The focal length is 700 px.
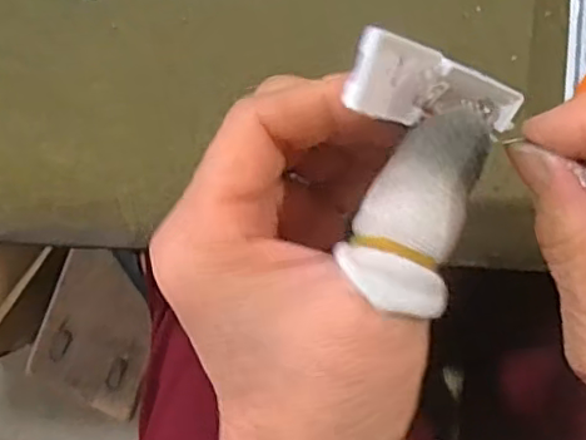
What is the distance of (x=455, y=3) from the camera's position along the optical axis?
27.3cm

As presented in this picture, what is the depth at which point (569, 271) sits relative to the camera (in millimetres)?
182

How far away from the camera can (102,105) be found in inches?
10.92

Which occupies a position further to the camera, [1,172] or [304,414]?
[1,172]

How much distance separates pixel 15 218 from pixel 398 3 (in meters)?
0.18

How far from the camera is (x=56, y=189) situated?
0.28m

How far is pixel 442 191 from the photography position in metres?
0.17

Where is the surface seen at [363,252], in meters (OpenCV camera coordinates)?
(0.017, 0.008, 0.171)

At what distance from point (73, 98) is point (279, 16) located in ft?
0.30

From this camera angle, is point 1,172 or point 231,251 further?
point 1,172

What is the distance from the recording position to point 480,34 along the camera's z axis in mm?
272

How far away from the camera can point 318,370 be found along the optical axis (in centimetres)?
16.9

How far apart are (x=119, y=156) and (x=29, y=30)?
2.69 inches

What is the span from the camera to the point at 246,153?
0.559 ft

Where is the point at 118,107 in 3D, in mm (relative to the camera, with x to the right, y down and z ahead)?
(-71, -46, 277)

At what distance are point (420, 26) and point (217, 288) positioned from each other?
15.3cm

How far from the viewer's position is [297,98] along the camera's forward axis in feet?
0.58

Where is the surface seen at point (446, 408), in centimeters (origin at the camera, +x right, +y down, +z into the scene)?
(8.9, 11.0, 42.8)

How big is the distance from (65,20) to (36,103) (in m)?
0.04

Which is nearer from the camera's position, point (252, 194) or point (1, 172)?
point (252, 194)

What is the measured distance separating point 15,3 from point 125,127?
0.245ft
